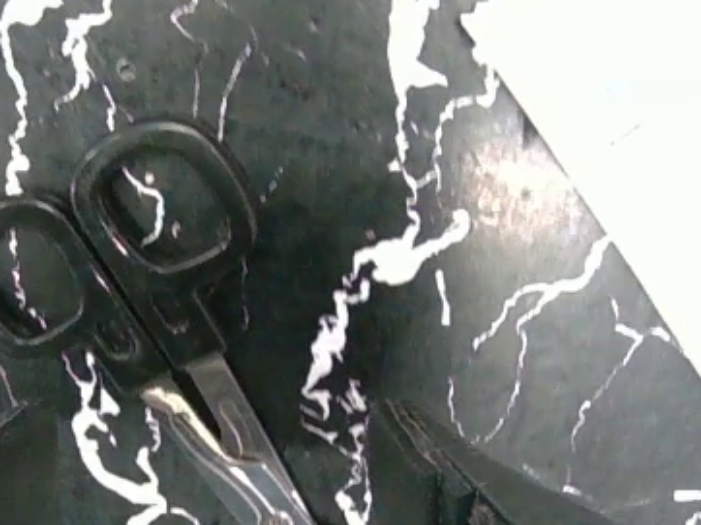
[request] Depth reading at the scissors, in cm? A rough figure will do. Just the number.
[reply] 15
